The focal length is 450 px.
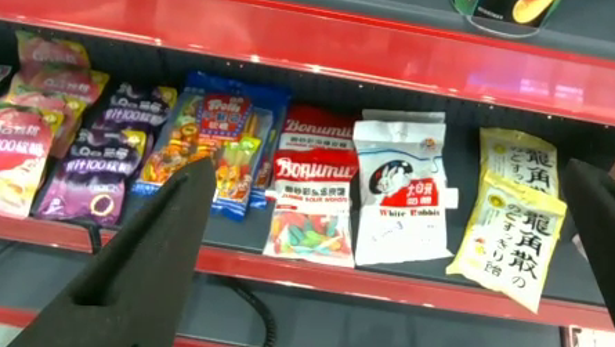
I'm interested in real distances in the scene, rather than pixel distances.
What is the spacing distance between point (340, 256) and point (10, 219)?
458 mm

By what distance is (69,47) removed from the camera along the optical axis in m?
0.798

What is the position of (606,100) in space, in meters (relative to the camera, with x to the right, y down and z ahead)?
(0.192, -0.047, 0.277)

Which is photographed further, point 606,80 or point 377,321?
point 377,321

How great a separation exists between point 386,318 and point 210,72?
23.98 inches

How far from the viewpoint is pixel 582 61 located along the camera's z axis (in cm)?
26.9

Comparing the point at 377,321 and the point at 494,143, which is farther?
the point at 377,321

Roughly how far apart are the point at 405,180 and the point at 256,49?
407mm

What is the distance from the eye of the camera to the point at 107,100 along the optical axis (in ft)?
2.528

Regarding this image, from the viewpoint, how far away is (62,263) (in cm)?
102.3

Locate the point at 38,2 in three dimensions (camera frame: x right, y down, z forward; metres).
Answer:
(-0.167, -0.107, 0.306)

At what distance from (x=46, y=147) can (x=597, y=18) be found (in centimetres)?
69.5

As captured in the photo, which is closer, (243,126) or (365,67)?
(365,67)

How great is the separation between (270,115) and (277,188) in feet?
0.436

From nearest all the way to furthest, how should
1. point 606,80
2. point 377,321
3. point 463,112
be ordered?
point 606,80 < point 463,112 < point 377,321

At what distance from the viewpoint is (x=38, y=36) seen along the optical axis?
2.622 ft

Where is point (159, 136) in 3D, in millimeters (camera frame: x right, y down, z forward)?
(-226, -56, 734)

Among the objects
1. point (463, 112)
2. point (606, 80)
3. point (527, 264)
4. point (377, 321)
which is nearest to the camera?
point (606, 80)

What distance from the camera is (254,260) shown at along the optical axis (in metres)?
0.631

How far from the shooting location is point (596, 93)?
0.906 ft

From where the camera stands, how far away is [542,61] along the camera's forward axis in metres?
0.272

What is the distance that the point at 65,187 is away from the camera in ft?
2.217

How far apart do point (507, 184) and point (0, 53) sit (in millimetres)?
868
